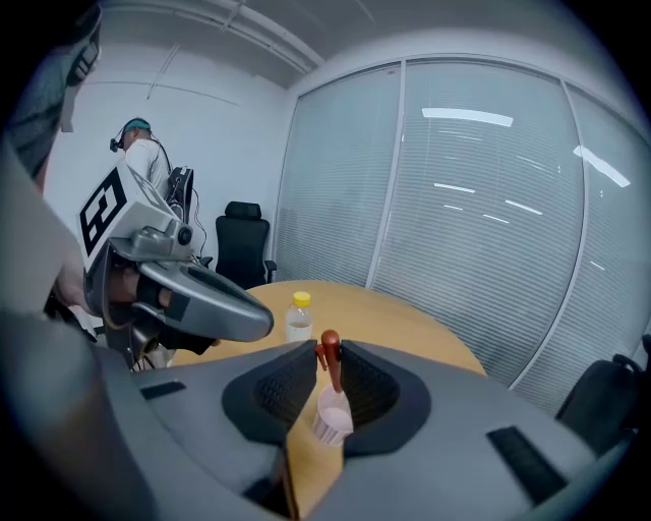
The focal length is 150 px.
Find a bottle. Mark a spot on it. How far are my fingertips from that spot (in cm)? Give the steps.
Where the fingertips would meet: at (317, 333), depth ≈ 10.7 cm
Bottle: at (297, 317), depth ≈ 35.4 cm
Forward = object depth - fingertip depth = 35.4 - 10.7 = 24.7 cm
Right of the fingertips ≈ -6.4 cm
Down from the fingertips ≈ 8.4 cm
Straight-line distance = √(forward² + right² + down²) = √(24.7² + (-6.4)² + 8.4²) = 26.9 cm
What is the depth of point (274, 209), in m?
1.444
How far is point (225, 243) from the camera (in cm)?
126.8
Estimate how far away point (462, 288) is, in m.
0.613
